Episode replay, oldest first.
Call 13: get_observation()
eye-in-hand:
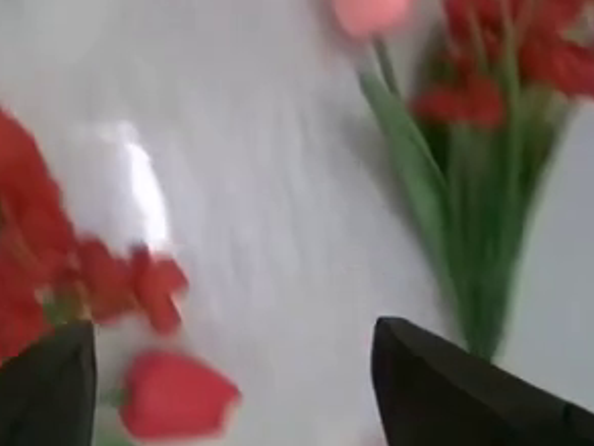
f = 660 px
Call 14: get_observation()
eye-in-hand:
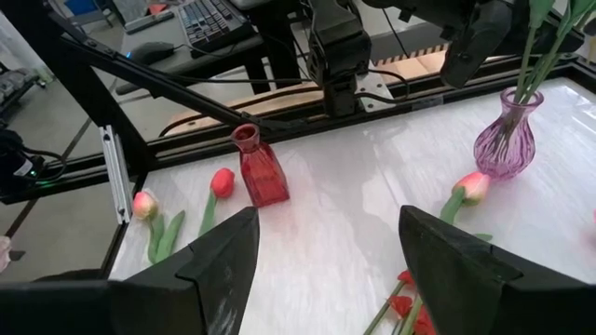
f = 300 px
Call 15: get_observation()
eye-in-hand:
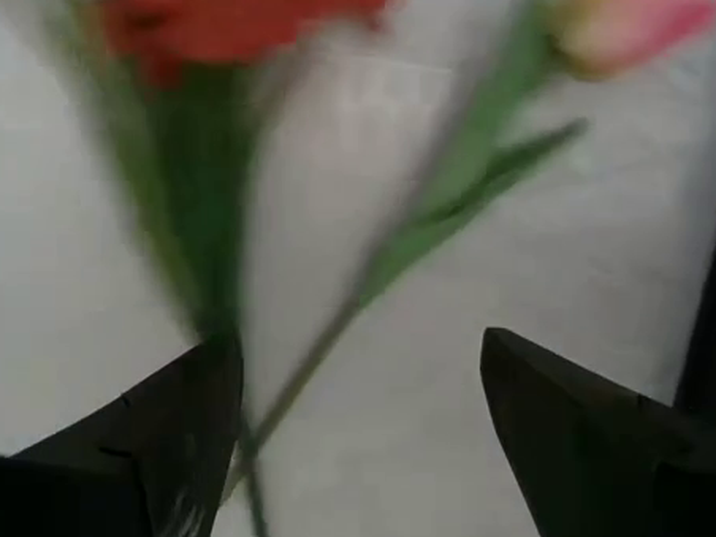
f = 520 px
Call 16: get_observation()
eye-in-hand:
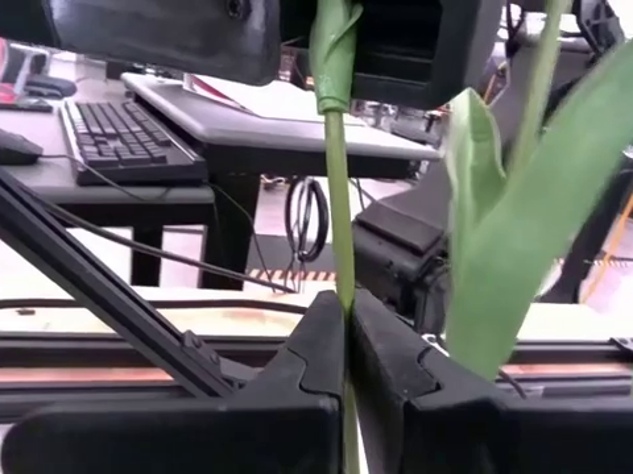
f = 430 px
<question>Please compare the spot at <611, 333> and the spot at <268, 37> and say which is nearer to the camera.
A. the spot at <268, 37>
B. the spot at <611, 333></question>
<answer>A. the spot at <268, 37></answer>
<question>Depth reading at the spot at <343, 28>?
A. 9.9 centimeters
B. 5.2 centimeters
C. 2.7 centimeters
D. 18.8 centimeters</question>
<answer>A. 9.9 centimeters</answer>
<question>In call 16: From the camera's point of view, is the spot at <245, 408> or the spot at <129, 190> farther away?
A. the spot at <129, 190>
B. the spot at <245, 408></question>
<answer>A. the spot at <129, 190></answer>
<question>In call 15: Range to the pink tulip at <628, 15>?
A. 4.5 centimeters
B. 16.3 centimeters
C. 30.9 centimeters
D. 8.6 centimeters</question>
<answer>B. 16.3 centimeters</answer>
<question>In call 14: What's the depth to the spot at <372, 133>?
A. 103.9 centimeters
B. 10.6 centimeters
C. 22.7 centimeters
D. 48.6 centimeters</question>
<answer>D. 48.6 centimeters</answer>
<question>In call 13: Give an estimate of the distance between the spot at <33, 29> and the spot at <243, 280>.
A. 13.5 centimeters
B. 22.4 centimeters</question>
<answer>A. 13.5 centimeters</answer>
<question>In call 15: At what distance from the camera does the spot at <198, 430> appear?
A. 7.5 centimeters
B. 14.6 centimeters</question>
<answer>A. 7.5 centimeters</answer>
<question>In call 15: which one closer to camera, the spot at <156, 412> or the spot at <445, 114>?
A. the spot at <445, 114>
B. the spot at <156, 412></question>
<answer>B. the spot at <156, 412></answer>
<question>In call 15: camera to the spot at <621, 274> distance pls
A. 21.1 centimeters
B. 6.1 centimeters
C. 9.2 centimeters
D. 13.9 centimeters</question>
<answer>A. 21.1 centimeters</answer>
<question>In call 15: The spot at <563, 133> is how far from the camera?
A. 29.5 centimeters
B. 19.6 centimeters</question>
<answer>B. 19.6 centimeters</answer>
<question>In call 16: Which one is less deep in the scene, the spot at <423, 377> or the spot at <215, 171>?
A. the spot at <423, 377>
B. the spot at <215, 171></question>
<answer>A. the spot at <423, 377></answer>
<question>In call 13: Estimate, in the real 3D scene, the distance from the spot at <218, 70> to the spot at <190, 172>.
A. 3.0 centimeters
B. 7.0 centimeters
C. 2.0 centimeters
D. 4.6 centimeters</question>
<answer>D. 4.6 centimeters</answer>
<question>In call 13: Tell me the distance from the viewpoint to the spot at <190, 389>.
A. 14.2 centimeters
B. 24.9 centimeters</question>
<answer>B. 24.9 centimeters</answer>
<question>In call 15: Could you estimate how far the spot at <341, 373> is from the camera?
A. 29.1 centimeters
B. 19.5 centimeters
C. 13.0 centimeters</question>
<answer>B. 19.5 centimeters</answer>
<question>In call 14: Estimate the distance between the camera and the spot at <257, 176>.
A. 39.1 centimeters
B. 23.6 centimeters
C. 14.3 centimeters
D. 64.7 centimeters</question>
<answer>A. 39.1 centimeters</answer>
